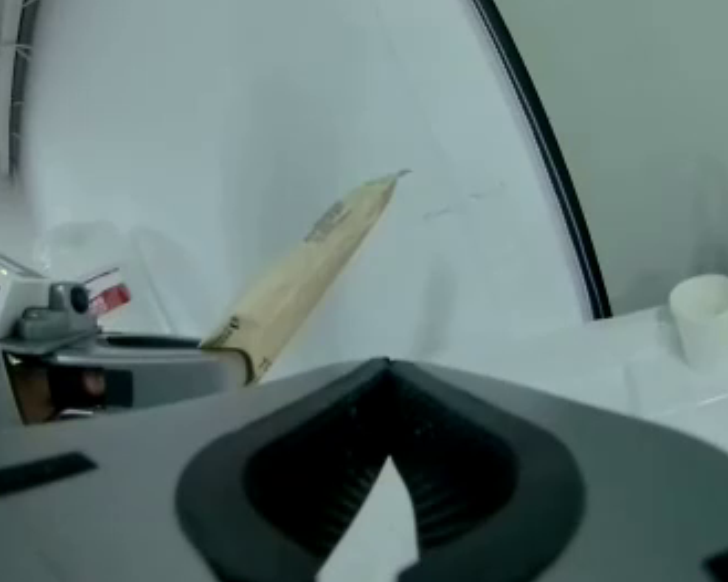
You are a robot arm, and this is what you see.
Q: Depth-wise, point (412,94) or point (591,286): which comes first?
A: Point (412,94)
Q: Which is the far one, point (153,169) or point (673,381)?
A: Point (153,169)
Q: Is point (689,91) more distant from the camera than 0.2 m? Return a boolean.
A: True
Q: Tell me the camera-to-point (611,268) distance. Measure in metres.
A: 0.423 m
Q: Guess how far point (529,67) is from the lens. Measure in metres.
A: 0.354 m
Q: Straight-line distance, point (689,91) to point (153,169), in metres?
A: 1.045 m
